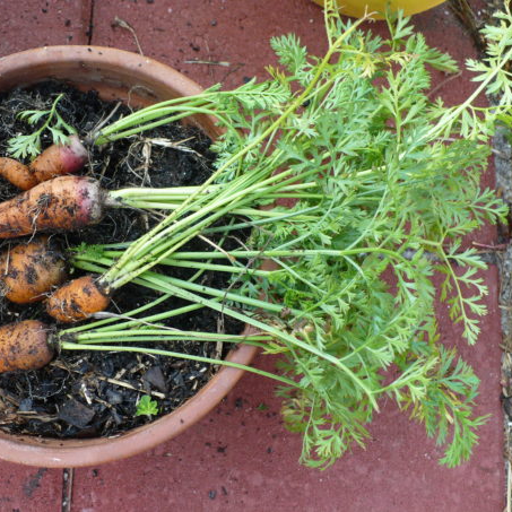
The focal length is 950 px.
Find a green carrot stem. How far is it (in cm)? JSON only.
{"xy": [256, 323], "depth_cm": 57.0}
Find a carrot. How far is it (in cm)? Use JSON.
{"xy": [38, 210], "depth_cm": 59.4}
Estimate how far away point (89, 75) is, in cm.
64.3
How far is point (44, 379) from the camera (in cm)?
62.8
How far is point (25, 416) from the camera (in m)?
0.622
